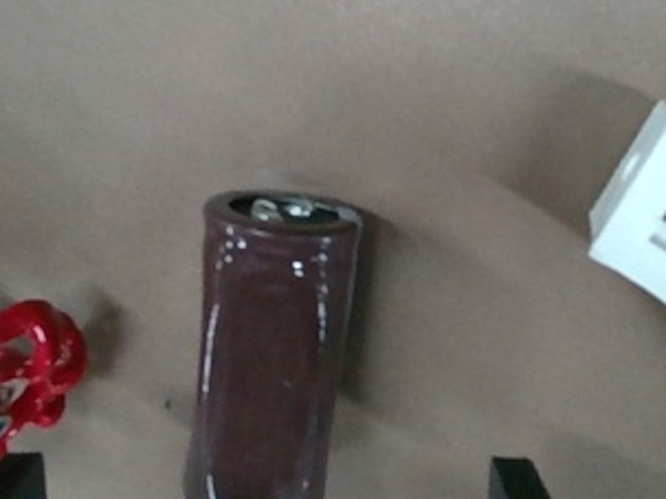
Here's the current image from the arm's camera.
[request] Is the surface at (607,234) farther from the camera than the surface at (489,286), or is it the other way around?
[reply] The surface at (489,286)
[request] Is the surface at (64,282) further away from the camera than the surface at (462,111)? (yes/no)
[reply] Yes
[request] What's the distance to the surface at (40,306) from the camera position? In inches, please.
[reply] Roughly 6.9 inches
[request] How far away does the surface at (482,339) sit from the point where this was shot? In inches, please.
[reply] Roughly 6.9 inches
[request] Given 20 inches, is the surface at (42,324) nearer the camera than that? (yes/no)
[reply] Yes
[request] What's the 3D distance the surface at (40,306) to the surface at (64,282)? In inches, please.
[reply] Roughly 0.8 inches
